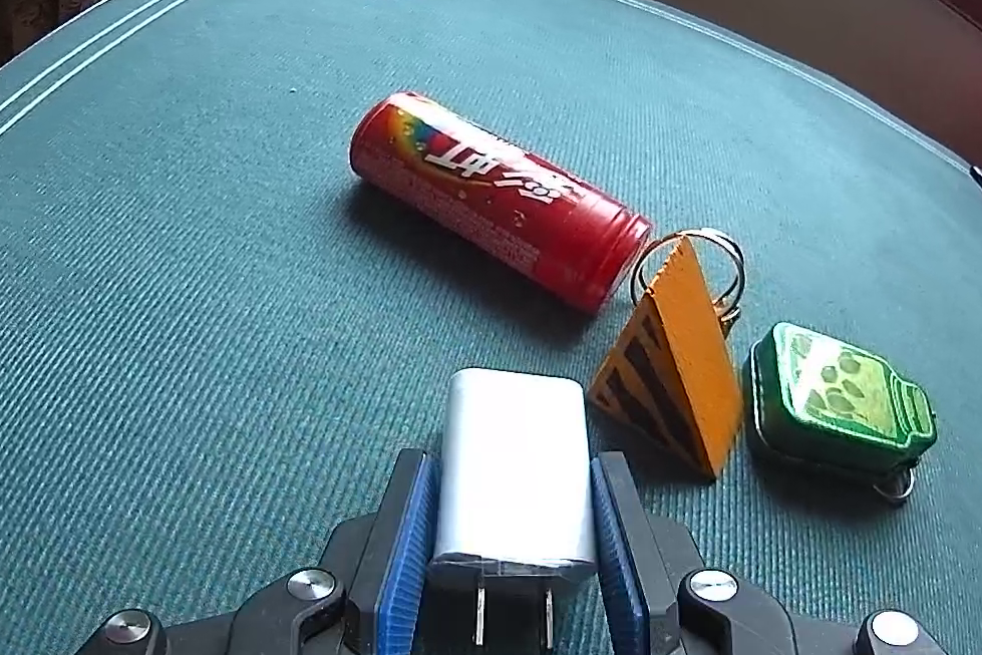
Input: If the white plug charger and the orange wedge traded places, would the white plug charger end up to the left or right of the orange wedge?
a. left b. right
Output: b
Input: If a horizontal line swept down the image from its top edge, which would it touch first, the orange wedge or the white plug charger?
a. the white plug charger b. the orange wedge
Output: b
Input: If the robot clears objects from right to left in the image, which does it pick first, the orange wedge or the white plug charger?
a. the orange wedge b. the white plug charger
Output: a
